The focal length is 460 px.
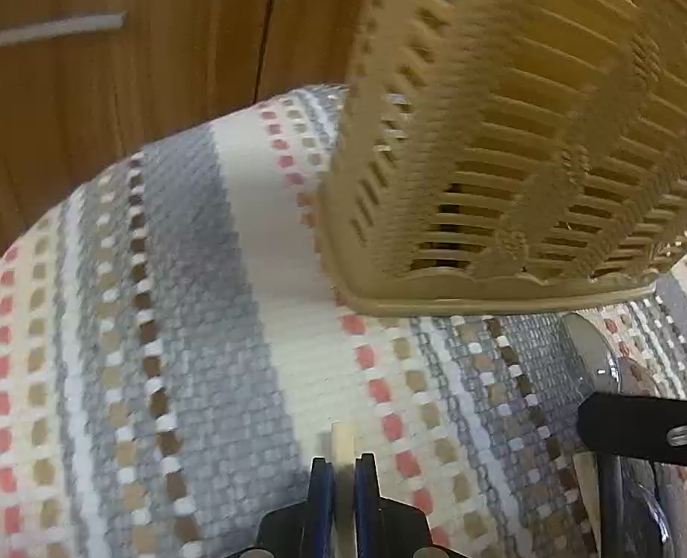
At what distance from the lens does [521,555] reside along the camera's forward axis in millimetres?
120

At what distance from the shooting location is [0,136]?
315 millimetres

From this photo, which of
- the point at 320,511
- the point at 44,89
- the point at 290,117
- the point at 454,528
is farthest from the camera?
the point at 44,89

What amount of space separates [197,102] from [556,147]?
30.9cm

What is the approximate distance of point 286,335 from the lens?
0.501 ft

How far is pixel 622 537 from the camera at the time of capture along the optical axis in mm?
128

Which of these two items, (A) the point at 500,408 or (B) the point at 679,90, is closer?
(B) the point at 679,90

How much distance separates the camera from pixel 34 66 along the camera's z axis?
0.904 feet

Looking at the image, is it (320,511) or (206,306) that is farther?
(206,306)

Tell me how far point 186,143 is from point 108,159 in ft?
0.70

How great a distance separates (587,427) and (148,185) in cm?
19.3

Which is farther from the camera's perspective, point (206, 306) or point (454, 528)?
point (206, 306)

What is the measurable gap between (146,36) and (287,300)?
0.26 m

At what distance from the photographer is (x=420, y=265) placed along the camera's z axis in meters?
0.15

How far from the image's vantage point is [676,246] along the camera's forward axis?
0.18m

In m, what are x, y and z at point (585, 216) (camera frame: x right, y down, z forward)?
(0.081, -0.024, 0.139)

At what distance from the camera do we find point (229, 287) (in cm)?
16.0

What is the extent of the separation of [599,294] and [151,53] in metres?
0.34

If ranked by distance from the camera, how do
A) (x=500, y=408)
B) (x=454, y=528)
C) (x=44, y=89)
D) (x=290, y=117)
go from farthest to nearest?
(x=44, y=89) > (x=290, y=117) > (x=500, y=408) > (x=454, y=528)

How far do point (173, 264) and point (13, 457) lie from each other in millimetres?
89

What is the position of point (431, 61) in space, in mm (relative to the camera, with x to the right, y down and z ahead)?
(20, -52, 98)

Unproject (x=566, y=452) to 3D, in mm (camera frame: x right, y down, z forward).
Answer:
(83, 61, 146)

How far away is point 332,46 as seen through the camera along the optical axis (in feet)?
1.07
